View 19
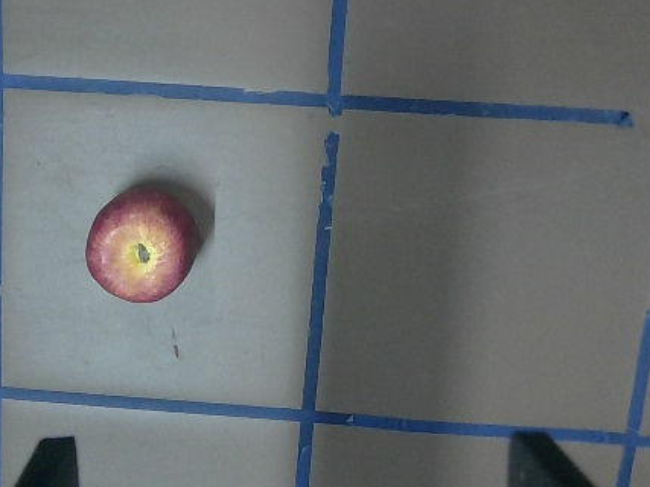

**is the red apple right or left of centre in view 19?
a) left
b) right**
a

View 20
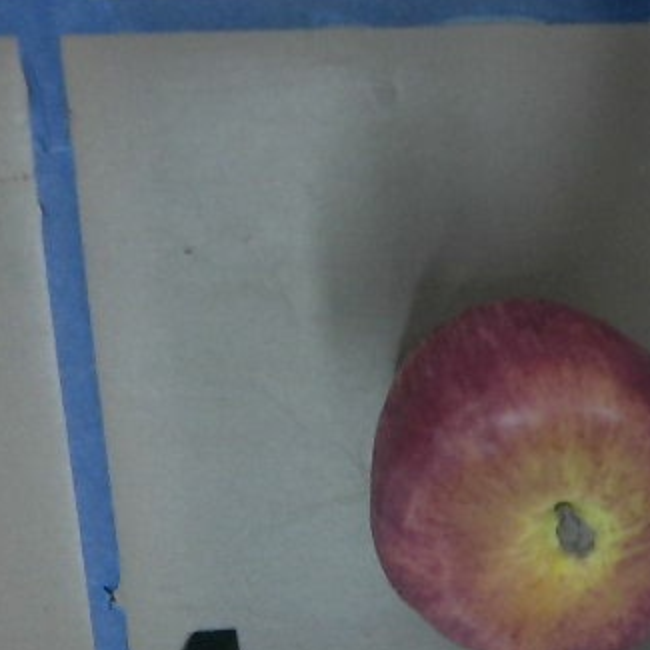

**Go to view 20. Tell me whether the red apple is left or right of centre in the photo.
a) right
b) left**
a

